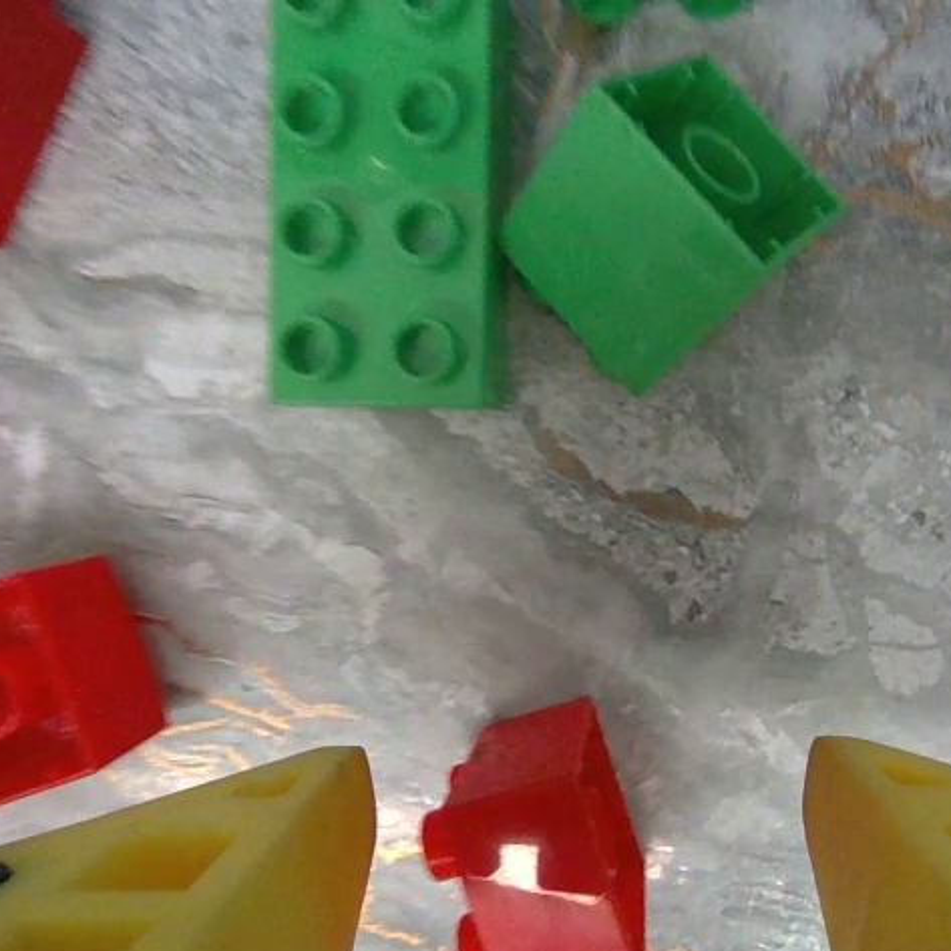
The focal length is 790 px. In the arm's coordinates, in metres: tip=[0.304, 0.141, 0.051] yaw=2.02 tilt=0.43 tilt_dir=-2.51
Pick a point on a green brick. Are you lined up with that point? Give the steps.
Green brick: pixel (670, 200)
Spot straight below the gripper: (601, 725)
Error right in the image ≈ 0.011 m
Error up in the image ≈ 0.070 m
Image right, in the arm's axes = (cos(yaw), sin(yaw)) = (cos(2.02), sin(2.02)) = (-0.434, 0.901)
Image up, in the arm's axes = (-sin(yaw), cos(yaw)) = (-0.901, -0.434)
Move = error right · image right + error up · image up = 0.011 · (-0.434, 0.901) + 0.070 · (-0.901, -0.434) = (-0.068, -0.020) m
Goal = tip + move = (0.304, 0.141) + (-0.068, -0.020) = (0.236, 0.121) m
Distance to move = √((-0.068)² + (-0.020)²) = 0.071 m
Lined up (within 0.02 m)? 0.071 ≥ 0.02, so no
